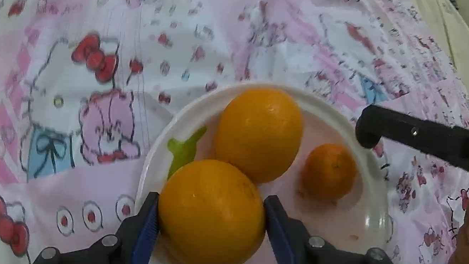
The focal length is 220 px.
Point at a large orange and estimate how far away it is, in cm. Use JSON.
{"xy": [211, 217], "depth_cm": 9.2}
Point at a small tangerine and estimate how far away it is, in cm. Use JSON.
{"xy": [329, 170], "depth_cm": 14.2}
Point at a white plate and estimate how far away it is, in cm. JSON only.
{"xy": [371, 228], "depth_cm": 14.1}
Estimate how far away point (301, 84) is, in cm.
18.6
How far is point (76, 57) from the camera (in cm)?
15.2
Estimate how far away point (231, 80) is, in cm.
16.4
